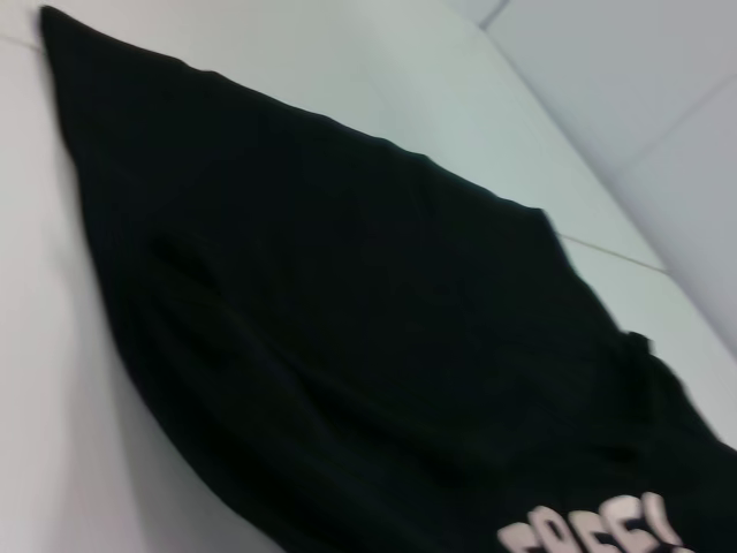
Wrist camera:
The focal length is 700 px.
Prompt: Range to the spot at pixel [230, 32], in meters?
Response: About 0.542 m from the camera.

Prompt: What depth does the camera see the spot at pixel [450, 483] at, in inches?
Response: Close to 13.1 in.

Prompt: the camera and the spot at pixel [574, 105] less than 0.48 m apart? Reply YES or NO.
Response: NO

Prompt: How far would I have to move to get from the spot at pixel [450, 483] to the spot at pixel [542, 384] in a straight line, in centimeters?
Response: About 14.5 cm apart.

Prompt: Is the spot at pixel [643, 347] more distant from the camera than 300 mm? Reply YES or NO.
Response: YES

